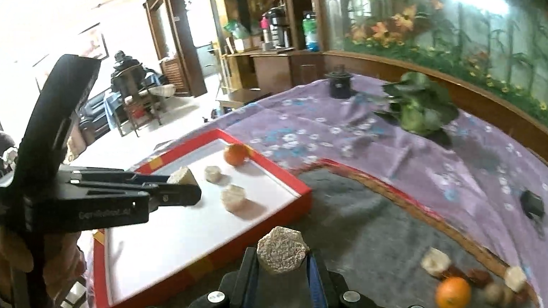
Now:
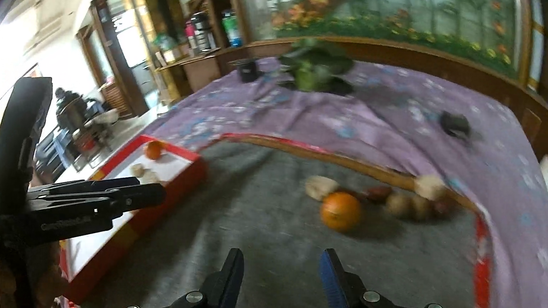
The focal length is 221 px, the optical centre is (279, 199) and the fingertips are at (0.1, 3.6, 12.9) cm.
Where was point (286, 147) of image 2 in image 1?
[400, 201]
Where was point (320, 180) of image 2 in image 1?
[437, 254]
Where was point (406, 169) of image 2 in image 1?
[496, 251]
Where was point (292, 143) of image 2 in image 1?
[405, 197]
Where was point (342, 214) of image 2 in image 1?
[456, 299]
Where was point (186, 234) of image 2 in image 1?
[284, 282]
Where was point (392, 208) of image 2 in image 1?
[488, 295]
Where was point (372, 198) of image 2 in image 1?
[472, 280]
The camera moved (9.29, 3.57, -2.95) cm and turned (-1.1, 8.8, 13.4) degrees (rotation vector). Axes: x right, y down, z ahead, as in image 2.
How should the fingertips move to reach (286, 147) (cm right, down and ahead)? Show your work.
Match in image 1: (400, 201)
Lens distortion: too large to triangulate
Depth by eye ≈ 28.3 cm
Right of the camera ≈ 1.0 cm
Down from the camera ≈ -6.8 cm
From the fingertips = (right, down, depth) - fingertips = (1.0, -6.8, 28.3) - (0.1, 3.6, 12.9) = (0.9, -10.4, 15.4) cm
Between the fingers? no
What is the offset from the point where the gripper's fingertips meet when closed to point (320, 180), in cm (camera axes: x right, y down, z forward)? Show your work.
Match in image 1: (437, 254)
Lens distortion: too large to triangulate
Depth by eye ≈ 22.0 cm
Right of the camera = (x - centre x) * depth / focal length = (320 - 279) * 22.0 / 221 = 4.1 cm
Down from the camera = (y - centre y) * depth / focal length = (180 - 199) * 22.0 / 221 = -1.9 cm
From the fingertips = (right, down, depth) - fingertips = (4.1, -1.9, 22.0) - (0.1, 3.6, 12.9) = (4.0, -5.5, 9.1) cm
Between the fingers? no
